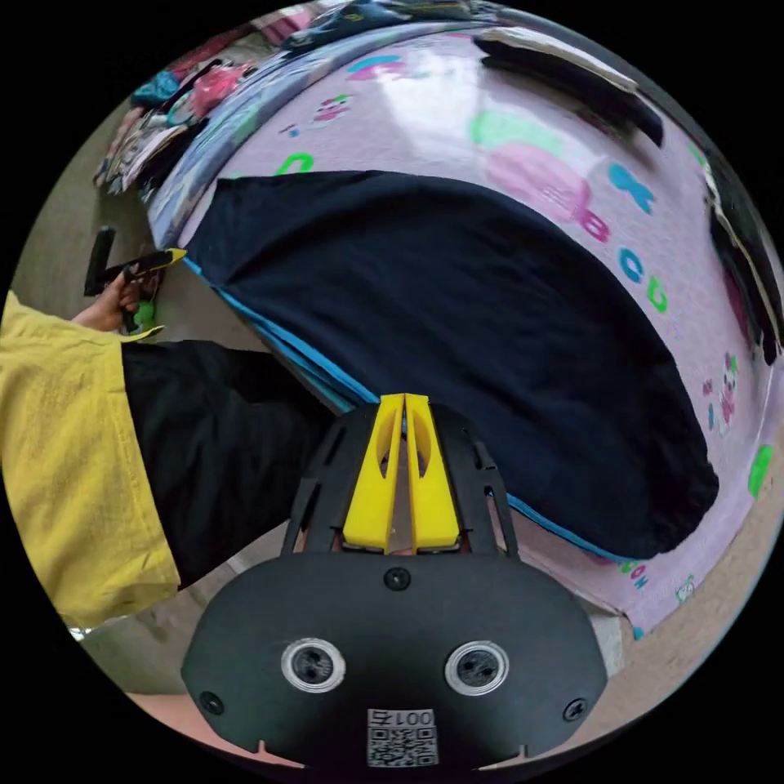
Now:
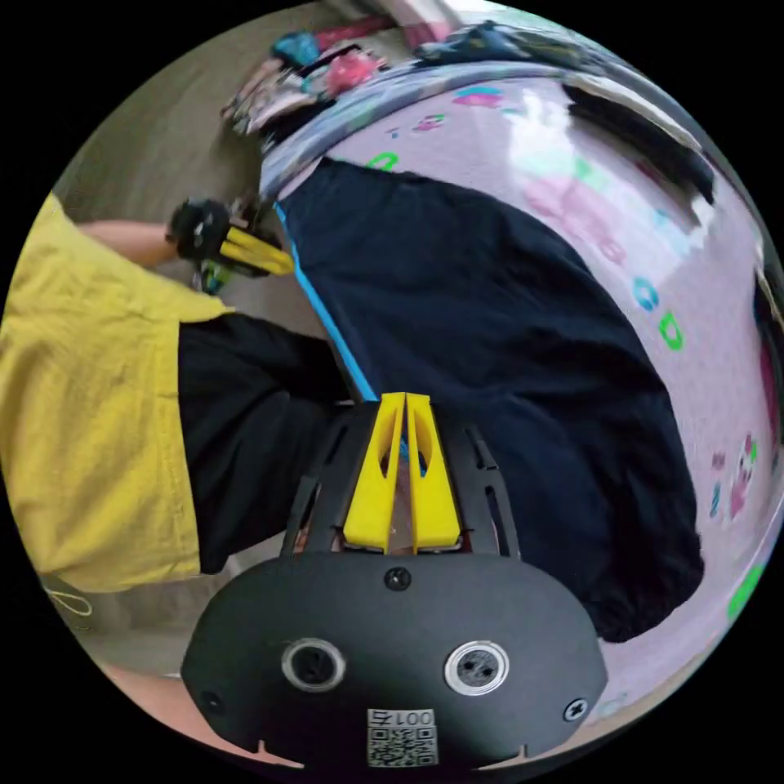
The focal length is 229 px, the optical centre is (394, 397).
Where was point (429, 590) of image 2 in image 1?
on the gripper
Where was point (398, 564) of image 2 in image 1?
on the gripper
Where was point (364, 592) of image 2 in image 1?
on the gripper
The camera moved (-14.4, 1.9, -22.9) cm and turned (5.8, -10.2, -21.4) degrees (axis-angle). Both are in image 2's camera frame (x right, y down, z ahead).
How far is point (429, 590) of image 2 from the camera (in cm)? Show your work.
Same point in image 1: it moves with the camera, so can't triangulate
Depth by eye ≈ 4.1 cm
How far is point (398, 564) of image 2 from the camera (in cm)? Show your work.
Same point in image 1: it moves with the camera, so can't triangulate
Depth by eye ≈ 4.7 cm
